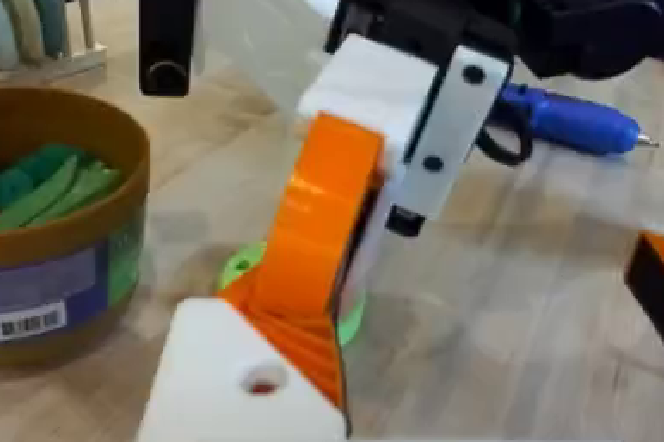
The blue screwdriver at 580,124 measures 4.6 cm across.
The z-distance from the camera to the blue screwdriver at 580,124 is 60.2 cm.
